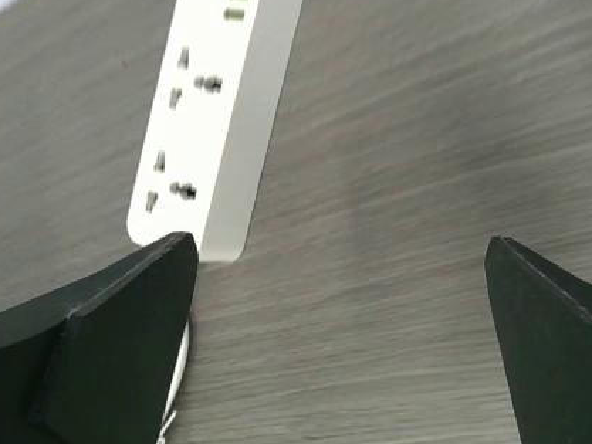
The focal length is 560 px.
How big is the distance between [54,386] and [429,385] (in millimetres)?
167

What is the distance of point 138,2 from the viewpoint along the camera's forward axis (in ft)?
1.051

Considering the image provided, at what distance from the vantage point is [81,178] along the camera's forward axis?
34.1 centimetres

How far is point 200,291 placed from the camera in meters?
0.288

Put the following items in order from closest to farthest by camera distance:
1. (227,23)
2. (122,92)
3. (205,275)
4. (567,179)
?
(567,179), (227,23), (205,275), (122,92)

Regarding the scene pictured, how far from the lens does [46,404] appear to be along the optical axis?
0.279ft

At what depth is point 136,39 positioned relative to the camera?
32.0 cm

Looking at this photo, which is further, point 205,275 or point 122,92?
point 122,92

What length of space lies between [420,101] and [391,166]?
0.030 metres

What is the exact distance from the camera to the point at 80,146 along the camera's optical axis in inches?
13.49

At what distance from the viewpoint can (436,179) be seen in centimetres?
22.2

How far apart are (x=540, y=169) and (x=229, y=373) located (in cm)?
17.2

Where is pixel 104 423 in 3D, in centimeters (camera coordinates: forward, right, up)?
(10.4, -3.4, -3.6)

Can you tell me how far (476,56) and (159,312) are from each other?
15.9 centimetres

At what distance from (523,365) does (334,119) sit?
155 millimetres

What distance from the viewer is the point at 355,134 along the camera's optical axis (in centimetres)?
24.3

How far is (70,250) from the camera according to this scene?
1.131 feet

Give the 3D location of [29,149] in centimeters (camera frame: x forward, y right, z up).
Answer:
(37.0, -17.1, 4.7)

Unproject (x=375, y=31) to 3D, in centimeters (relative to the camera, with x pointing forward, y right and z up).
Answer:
(23.8, 3.5, 8.4)

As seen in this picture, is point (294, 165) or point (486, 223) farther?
point (294, 165)

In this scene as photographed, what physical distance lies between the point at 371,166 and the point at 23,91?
0.852 feet

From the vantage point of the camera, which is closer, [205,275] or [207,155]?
[207,155]

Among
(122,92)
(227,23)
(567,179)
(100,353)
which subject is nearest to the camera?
(100,353)
